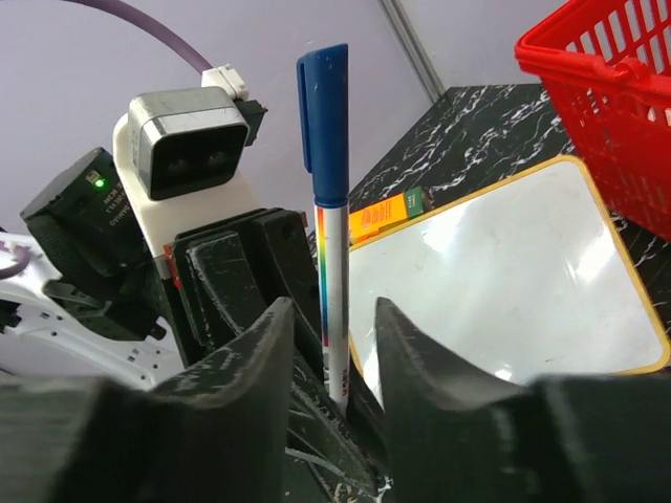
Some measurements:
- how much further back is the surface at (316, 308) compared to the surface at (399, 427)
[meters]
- ~0.096 meters
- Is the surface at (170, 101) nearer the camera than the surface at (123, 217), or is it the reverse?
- the surface at (170, 101)
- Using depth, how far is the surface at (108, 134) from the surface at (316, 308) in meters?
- ~0.646 meters
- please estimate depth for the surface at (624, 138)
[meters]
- ~0.359 meters
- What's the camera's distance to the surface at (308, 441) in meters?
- ~0.171 meters
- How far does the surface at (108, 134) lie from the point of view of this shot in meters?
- ~0.670 meters
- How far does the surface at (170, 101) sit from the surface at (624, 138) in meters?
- ~0.378 meters
